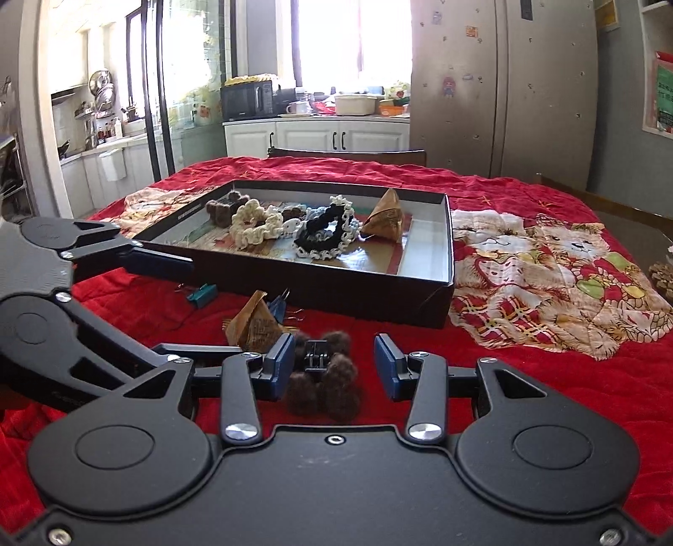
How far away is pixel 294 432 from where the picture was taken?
57 millimetres

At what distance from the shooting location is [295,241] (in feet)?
1.03

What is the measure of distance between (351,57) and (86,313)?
242.0cm

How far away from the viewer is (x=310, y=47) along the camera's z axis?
2.00 meters

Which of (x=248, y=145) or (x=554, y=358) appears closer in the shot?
(x=554, y=358)

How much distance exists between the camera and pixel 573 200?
1.579 feet

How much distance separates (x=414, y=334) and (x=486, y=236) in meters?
0.21

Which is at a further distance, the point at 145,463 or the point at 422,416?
the point at 422,416

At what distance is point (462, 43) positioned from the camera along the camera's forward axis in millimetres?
1030

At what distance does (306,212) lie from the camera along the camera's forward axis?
0.35 m

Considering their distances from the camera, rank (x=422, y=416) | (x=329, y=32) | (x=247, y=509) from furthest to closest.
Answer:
(x=329, y=32)
(x=422, y=416)
(x=247, y=509)

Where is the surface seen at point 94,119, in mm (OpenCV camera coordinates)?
(-2928, -1767, 2662)

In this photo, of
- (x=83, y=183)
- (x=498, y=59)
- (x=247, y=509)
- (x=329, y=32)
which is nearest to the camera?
(x=247, y=509)

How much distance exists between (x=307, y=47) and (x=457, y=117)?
1507mm

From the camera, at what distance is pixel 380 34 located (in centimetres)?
177.8

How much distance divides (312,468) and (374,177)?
0.57 metres

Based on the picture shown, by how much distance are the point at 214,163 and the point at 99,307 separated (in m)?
0.58

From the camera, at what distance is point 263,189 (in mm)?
452

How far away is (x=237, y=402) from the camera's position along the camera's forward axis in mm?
66

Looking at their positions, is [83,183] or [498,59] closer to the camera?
[498,59]

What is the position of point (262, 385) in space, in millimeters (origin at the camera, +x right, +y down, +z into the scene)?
(-22, 37, 89)

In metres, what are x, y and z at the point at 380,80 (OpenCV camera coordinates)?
(0.317, -1.298, 1.924)

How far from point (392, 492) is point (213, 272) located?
255 millimetres
